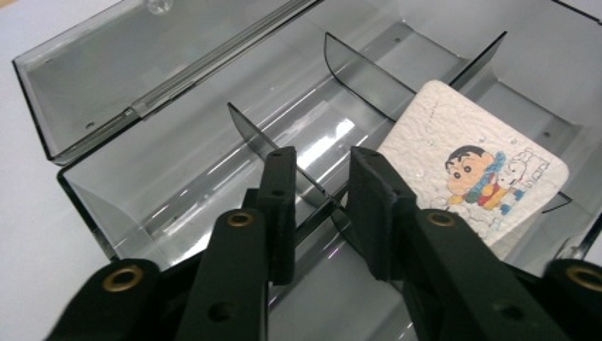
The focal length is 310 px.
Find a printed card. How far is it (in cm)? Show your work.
Position in the image: (479, 174)
Opposite edges: (398, 122), (535, 213)
Span in pixels = sqrt((535 - 398)**2 + (213 - 122)**2) = 164 px
Physical span ~ 5.5 cm
Distance from the camera = focal length * physical span / span in pixels = 310 * 5.5 / 164 = 10.4 cm
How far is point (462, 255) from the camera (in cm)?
5.9
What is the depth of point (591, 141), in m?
0.146
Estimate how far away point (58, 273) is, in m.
0.124
